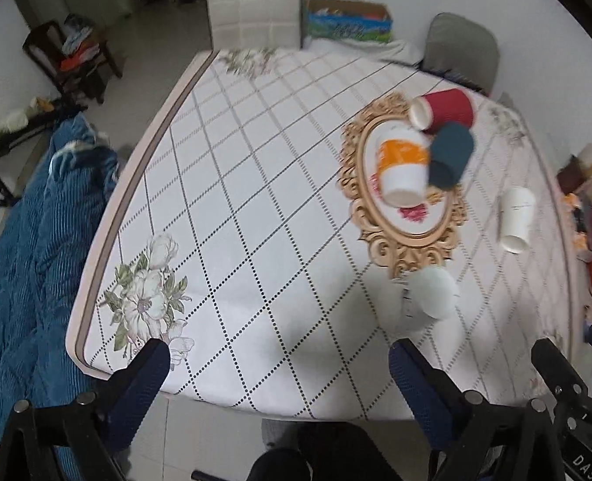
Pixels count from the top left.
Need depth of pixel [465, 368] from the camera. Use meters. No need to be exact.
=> 0.27 m
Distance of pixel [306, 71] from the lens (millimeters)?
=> 468 mm
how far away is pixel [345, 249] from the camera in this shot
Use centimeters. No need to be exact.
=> 32 cm
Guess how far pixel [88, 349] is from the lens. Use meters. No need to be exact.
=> 0.26 m
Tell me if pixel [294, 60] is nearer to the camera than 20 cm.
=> no
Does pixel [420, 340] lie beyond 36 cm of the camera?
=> no
